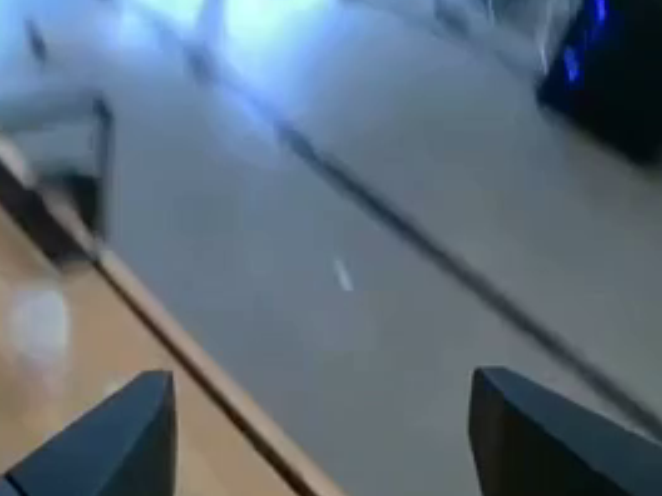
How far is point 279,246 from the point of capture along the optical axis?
6.897 ft

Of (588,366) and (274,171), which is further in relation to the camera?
(274,171)

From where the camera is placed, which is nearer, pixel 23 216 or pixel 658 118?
pixel 23 216

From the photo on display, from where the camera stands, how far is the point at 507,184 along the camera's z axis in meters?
2.600

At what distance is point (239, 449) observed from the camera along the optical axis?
18.32 inches

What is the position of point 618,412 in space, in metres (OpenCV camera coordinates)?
(0.663, 0.383, 1.947)

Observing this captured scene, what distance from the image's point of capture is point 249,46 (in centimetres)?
285.2

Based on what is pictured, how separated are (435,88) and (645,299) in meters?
1.074

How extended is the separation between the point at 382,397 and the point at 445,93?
4.809 feet

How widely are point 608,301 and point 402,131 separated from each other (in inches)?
33.36

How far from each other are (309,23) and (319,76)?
37.2 centimetres

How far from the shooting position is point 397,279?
212.5cm

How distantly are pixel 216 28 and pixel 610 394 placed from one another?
179.9 centimetres

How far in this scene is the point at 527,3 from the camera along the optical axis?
371.6 cm

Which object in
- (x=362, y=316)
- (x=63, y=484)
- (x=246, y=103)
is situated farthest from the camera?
(x=246, y=103)

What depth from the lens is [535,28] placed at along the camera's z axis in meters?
3.552

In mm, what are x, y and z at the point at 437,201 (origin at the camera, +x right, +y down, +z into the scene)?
(307, -135, 2436)

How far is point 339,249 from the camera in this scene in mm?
2154

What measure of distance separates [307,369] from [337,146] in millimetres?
926

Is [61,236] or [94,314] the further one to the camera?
[61,236]

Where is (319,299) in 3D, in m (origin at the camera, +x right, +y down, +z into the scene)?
(-0.032, 0.126, 1.990)

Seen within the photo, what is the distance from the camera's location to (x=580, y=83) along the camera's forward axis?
294.4cm

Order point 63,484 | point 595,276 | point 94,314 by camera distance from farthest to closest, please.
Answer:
point 595,276 → point 94,314 → point 63,484
